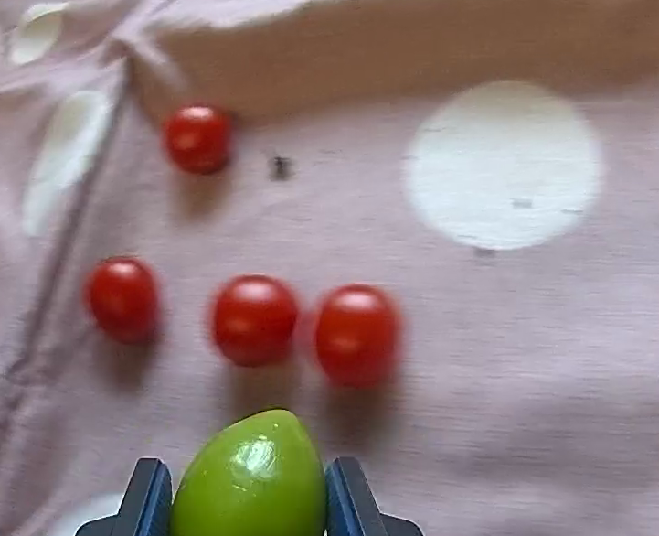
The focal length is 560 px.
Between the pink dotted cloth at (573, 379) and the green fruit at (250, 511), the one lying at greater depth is the pink dotted cloth.
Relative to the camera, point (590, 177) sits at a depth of 17.4 centimeters.
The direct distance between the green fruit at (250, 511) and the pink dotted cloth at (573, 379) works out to 9.6 centimeters.
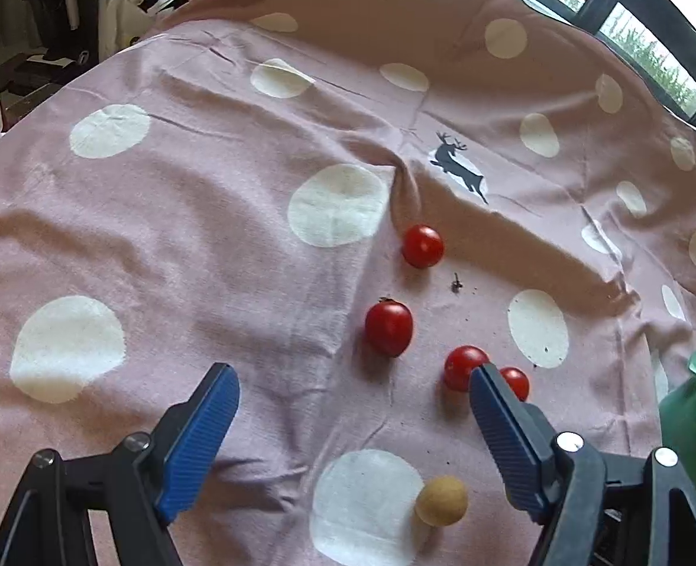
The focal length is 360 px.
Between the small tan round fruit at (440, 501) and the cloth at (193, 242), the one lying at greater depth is the cloth.
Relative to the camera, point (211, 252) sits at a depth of 20.5 centimeters.
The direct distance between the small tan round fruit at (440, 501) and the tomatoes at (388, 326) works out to 9.6 centimeters.
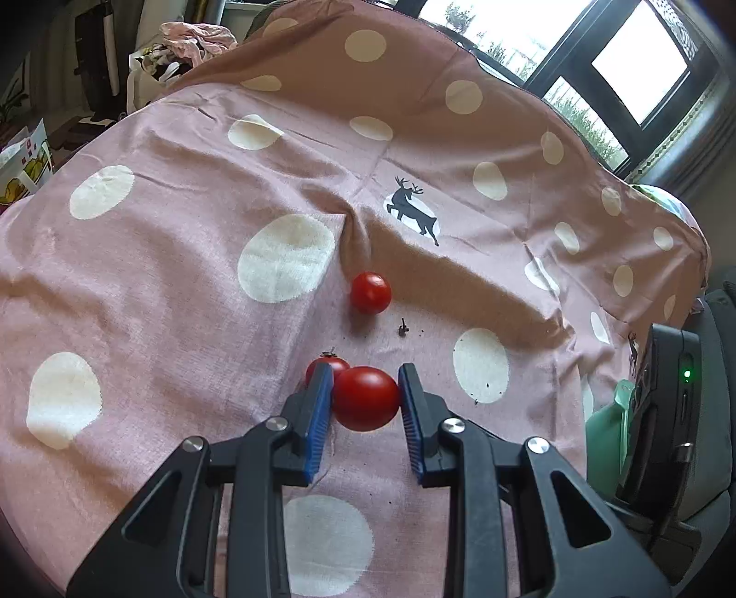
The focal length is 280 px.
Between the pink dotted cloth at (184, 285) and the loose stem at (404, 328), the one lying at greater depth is the loose stem.
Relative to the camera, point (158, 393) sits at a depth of 11.9 centimeters.
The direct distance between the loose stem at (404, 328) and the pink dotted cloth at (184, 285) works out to 16.0 centimeters.
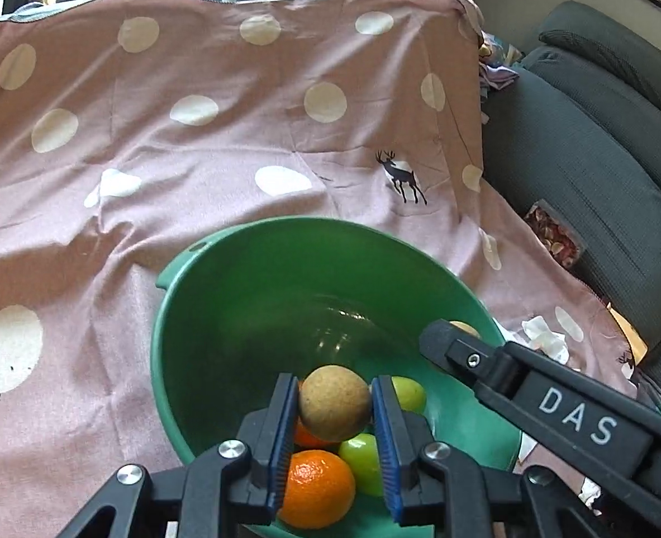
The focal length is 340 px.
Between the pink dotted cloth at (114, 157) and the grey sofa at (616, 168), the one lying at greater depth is the grey sofa.
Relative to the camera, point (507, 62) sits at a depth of 75.1 centimeters.
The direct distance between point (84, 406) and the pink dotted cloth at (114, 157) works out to 29.6 centimeters.
